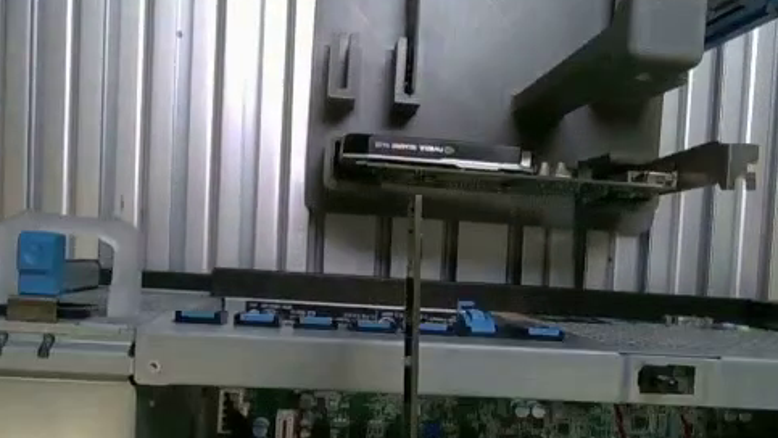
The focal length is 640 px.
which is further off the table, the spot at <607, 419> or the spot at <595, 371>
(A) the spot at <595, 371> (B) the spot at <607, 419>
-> (A)
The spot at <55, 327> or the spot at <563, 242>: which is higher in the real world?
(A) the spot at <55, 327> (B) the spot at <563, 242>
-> (A)
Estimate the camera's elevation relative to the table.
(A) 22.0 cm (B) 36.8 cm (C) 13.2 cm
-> (B)
